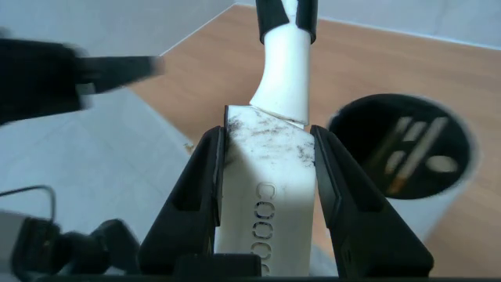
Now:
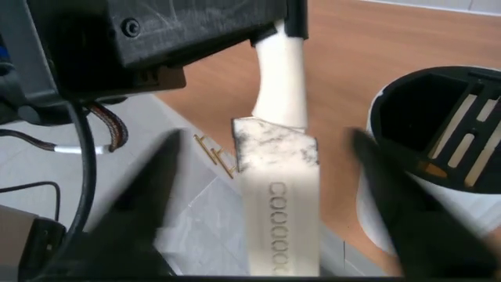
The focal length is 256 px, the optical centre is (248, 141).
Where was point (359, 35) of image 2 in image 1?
[339, 55]
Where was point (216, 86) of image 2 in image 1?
[206, 98]
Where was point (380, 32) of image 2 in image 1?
[358, 53]
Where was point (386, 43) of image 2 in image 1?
[362, 63]
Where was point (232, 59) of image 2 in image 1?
[223, 72]
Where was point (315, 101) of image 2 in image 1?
hidden
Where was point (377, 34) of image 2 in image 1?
[356, 55]
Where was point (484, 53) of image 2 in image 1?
[445, 77]
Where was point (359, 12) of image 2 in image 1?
[341, 33]
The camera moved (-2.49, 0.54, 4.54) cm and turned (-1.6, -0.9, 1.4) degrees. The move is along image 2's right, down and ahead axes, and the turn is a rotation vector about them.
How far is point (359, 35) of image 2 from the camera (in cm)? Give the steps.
In image 1: (339, 55)
Lens distortion: small
Corrected for the turn = (339, 55) rotated by (1.6, 0.9, -1.4) degrees = (342, 44)
Disparity in x = 342 − 359 = -17 px
Pixels from centre = 342 − 248 = 94 px
Depth = (focal length × move right − pixels from centre × move ahead) ÷ disparity = (256 × (-2.49) − 94 × 4.54) ÷ (-17) = (-637.44 − 426.76) ÷ (-17) = -1064.2 ÷ (-17) = 62.6 cm
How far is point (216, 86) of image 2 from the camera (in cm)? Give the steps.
In image 1: (206, 98)
Lens distortion: small
Corrected for the turn = (206, 98) rotated by (1.6, 0.9, -1.4) degrees = (209, 92)
Disparity in x = 209 − 216 = -7 px, too small to triangulate
Depth by eye ≈ 68.1 cm
